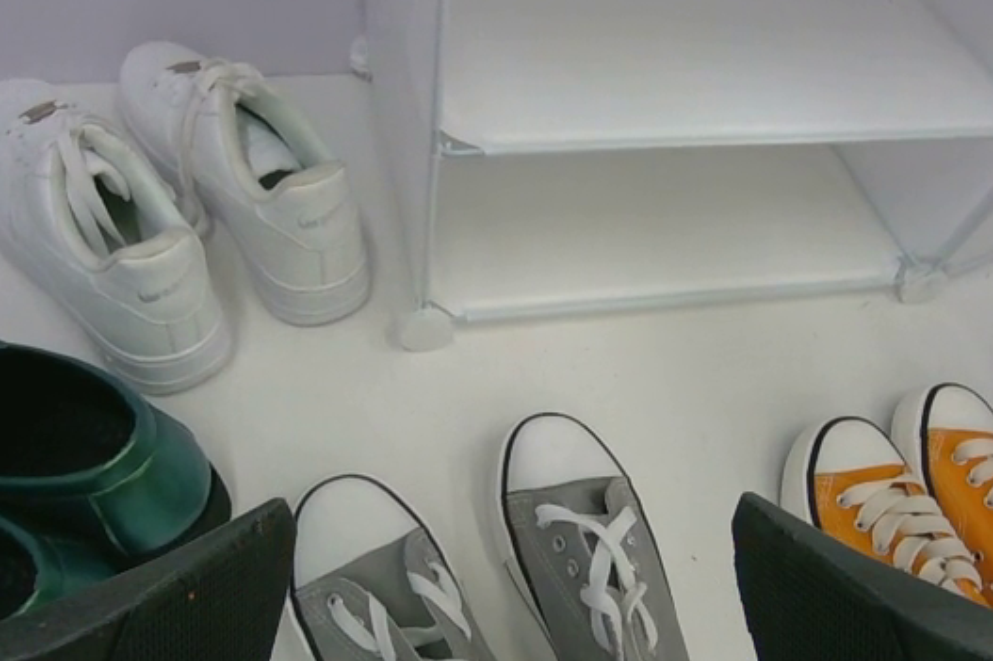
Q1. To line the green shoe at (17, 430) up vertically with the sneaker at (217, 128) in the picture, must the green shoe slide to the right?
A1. yes

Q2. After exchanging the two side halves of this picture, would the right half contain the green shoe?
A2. yes

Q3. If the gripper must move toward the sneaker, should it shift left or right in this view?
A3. left

